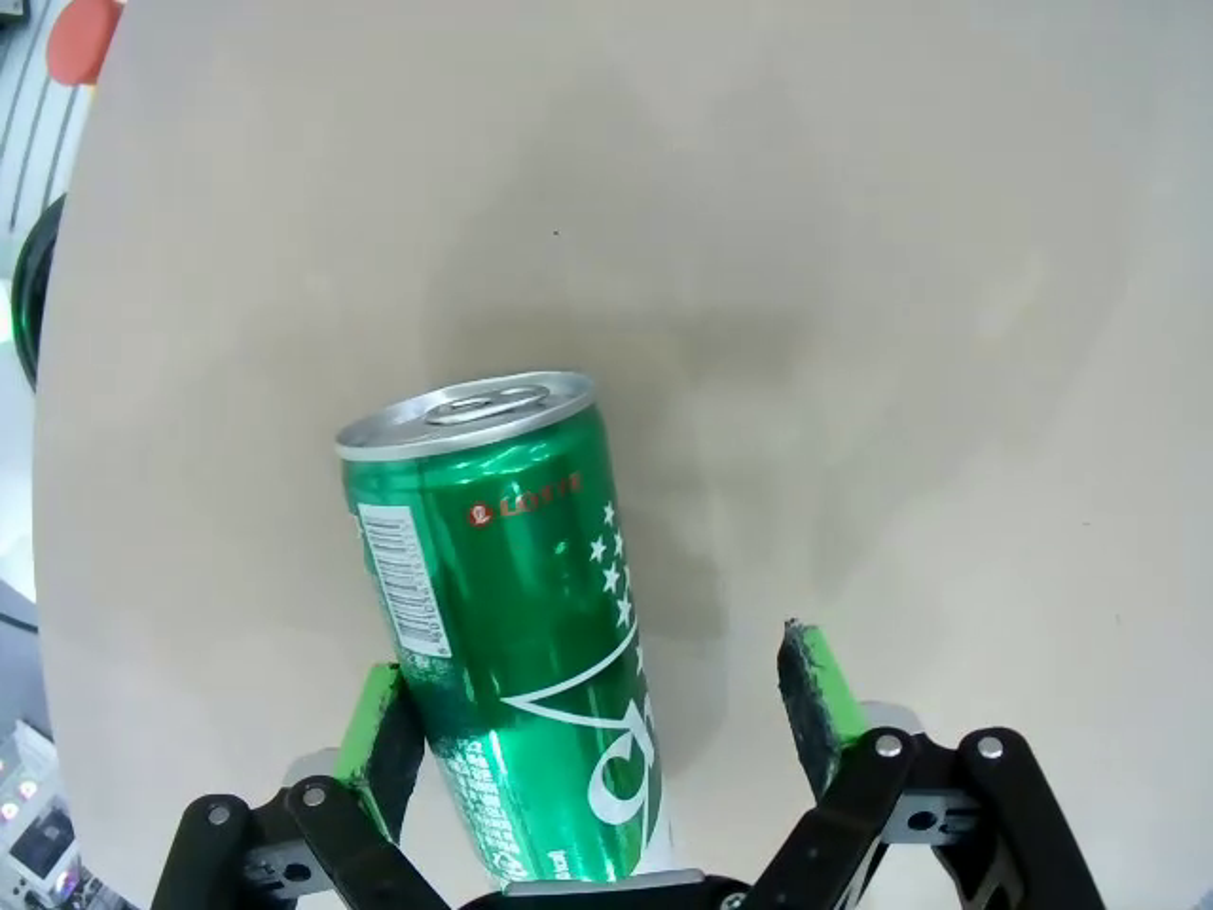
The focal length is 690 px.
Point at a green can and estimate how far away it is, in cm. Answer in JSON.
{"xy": [478, 482], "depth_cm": 11.2}
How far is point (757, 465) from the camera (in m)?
0.156
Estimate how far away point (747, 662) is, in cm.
17.4
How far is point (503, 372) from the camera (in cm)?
16.4
